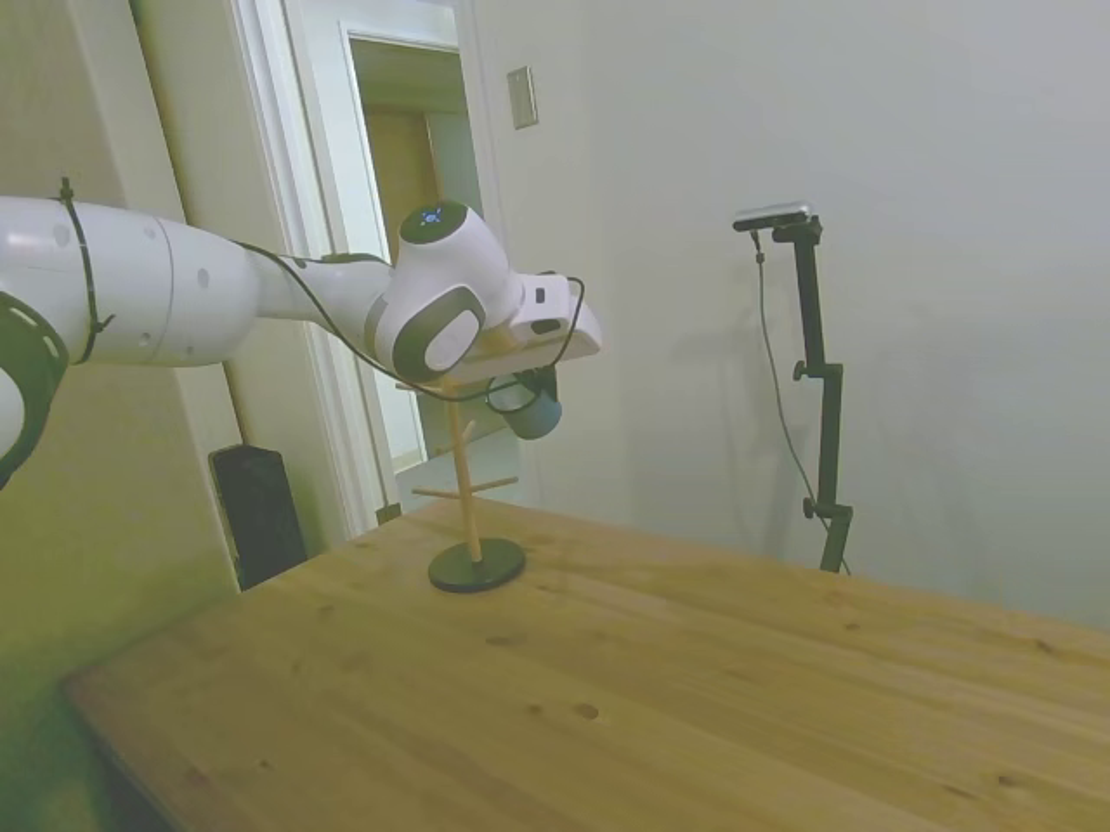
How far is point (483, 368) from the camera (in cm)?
84.7
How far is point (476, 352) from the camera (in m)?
0.823
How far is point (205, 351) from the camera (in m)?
0.501
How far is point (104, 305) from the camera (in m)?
0.432
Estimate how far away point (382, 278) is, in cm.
69.1
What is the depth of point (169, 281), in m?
0.458
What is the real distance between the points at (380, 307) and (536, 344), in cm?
21.1
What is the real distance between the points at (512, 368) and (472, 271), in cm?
19.9
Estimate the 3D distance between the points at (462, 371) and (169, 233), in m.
0.417
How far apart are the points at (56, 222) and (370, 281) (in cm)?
29.7
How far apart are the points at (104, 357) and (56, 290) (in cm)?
6.1
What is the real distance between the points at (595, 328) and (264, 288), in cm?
36.6
